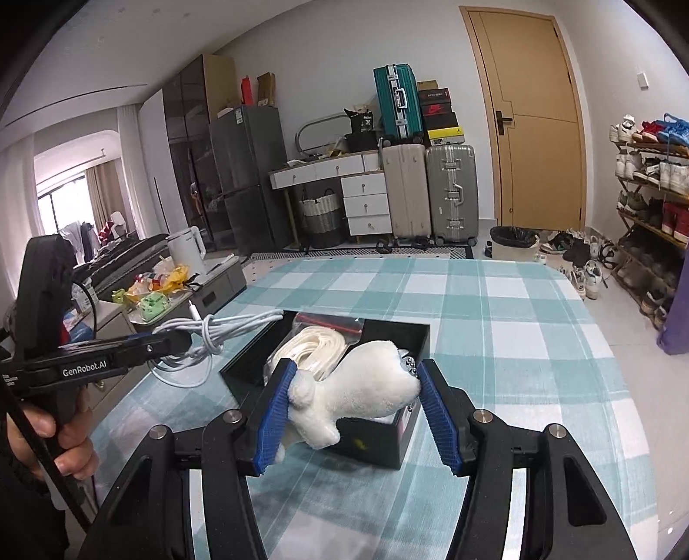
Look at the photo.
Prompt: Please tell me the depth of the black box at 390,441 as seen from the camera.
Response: Estimated at 0.5 feet.

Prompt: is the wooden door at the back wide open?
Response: no, it's shut

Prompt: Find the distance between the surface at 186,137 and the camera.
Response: 7.4 feet or so.

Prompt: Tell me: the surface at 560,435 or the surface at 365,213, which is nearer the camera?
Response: The surface at 560,435 is nearer the lens.

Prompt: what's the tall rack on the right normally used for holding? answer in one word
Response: shoes

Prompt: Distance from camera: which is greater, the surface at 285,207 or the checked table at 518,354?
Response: Looks like the surface at 285,207.

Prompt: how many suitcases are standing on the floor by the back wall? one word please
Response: two

